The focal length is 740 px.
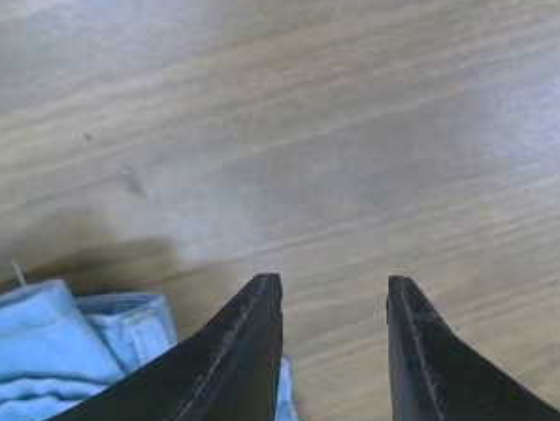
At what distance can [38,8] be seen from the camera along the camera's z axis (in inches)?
10.91

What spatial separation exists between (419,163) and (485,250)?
0.168 ft

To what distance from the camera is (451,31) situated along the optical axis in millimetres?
287

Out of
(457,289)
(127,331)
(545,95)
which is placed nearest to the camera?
(127,331)

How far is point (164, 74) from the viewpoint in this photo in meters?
0.287

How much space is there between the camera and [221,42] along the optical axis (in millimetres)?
284

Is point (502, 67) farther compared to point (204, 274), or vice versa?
point (204, 274)

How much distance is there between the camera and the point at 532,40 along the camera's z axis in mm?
289

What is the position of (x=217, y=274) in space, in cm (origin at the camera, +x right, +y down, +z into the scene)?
(-2.5, 2.7, 31.5)

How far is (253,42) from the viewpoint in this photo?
0.285 meters

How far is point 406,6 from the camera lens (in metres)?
0.283

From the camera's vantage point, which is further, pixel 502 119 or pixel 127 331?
pixel 502 119

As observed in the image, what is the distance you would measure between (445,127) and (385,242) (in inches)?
2.18

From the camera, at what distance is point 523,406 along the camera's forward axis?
0.079m

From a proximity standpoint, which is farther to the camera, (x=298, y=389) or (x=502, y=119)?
(x=298, y=389)

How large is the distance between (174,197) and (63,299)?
0.198 feet

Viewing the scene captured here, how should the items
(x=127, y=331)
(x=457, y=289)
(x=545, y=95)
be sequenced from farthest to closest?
(x=457, y=289), (x=545, y=95), (x=127, y=331)

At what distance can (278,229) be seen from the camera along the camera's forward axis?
31.0 centimetres

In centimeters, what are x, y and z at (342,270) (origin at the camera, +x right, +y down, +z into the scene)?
(2.7, 2.6, 31.8)

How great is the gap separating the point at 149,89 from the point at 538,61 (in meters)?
0.156

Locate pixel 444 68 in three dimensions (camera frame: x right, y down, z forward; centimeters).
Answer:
(6.6, -5.7, 29.1)

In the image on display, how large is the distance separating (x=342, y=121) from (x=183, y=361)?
0.208 meters
